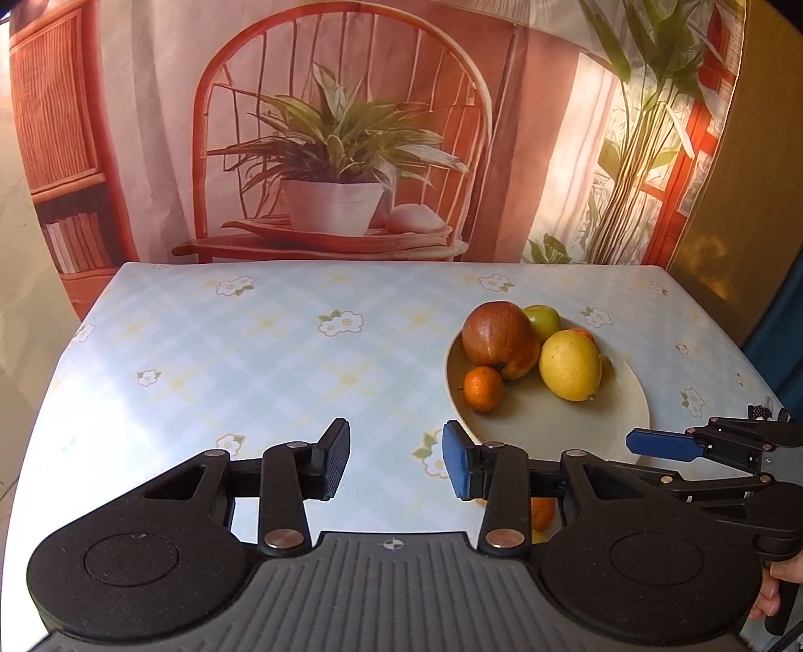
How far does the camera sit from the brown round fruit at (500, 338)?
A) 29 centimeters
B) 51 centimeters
A
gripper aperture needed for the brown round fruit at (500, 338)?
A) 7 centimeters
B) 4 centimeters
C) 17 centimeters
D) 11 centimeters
A
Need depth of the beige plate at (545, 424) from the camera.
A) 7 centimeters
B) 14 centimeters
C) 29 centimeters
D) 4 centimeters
C
